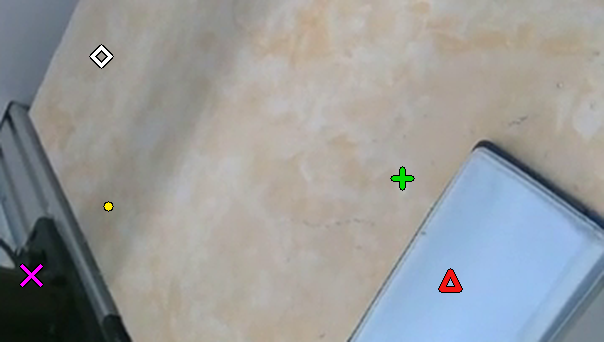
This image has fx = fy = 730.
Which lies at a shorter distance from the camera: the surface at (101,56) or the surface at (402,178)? The surface at (402,178)
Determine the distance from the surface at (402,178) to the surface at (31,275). 0.316 m
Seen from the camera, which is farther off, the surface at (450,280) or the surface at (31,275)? The surface at (31,275)
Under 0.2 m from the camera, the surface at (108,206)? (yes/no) No
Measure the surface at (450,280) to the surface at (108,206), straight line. 0.336 m
